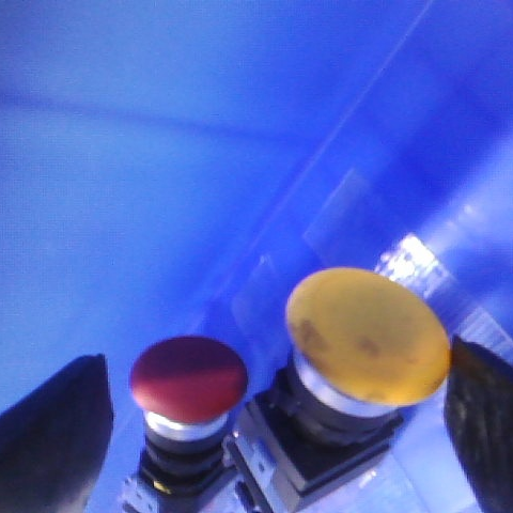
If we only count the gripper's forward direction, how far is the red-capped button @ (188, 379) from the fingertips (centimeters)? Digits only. 4.6
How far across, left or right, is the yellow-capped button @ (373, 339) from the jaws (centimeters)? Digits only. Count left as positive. -2.1
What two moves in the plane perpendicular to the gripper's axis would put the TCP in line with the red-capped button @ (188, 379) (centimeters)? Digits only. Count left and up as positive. 2.9, -3.0
